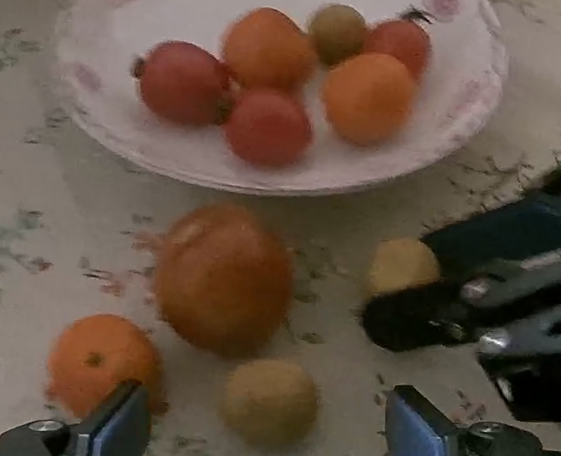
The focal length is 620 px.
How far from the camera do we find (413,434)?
4.56 inches

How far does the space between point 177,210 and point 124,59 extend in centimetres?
7.7

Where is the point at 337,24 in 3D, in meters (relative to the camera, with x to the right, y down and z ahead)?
(0.023, -0.084, 0.246)

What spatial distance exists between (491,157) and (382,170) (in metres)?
0.071

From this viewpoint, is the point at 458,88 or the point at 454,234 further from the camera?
the point at 458,88

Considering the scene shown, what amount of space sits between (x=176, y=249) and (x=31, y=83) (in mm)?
140

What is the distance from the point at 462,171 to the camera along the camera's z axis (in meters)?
0.239

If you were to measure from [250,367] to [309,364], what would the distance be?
0.091 feet

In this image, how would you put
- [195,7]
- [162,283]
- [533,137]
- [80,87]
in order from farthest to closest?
[195,7], [533,137], [80,87], [162,283]

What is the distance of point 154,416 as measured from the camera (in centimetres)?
18.0

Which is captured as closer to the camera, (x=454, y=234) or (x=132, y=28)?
(x=454, y=234)

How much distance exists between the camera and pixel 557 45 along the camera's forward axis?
289 millimetres

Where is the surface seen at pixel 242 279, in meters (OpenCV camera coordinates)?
(-0.011, 0.014, 0.172)

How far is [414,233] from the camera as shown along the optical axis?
8.75 inches

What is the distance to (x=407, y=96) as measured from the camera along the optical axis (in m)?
0.222

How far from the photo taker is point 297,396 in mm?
167

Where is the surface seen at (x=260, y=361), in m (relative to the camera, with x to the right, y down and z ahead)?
(-0.006, 0.038, 0.174)

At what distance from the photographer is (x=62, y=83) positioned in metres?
0.215

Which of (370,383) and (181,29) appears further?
(181,29)

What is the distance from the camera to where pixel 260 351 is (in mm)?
194

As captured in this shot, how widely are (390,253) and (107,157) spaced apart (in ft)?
0.387

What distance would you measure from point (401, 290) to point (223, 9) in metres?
0.170

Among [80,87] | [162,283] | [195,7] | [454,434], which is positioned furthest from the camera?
[195,7]
